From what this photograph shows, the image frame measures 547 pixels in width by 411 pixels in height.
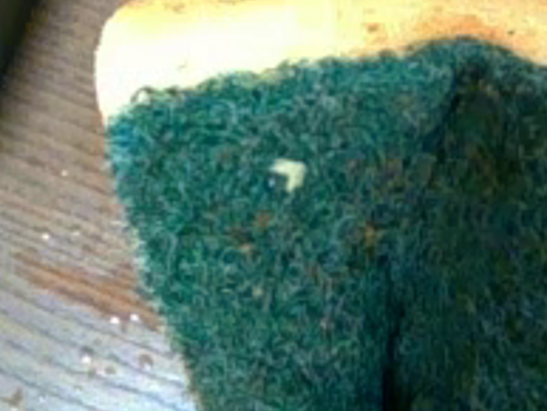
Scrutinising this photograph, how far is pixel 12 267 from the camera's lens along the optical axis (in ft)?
0.808

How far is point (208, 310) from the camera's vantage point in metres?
0.065

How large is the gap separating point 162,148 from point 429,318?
0.023m

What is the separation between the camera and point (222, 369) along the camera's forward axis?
0.218ft

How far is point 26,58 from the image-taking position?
0.828 ft

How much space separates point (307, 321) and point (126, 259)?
18.1 centimetres

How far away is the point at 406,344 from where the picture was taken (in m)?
0.070

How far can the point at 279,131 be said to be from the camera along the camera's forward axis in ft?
0.206

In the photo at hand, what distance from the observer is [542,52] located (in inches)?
2.47

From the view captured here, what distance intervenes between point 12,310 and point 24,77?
0.200 ft

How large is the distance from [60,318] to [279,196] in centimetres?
19.0

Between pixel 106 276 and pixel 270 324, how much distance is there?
0.599 feet

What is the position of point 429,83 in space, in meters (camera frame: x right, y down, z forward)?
(0.011, -0.009, 0.064)

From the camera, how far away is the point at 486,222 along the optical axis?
6.5 cm

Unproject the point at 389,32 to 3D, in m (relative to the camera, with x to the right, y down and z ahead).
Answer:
(0.008, -0.012, 0.064)

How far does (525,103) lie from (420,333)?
0.019 m

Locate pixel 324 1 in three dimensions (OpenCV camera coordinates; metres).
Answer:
(0.004, -0.015, 0.066)

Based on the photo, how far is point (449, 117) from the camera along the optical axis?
0.065 metres
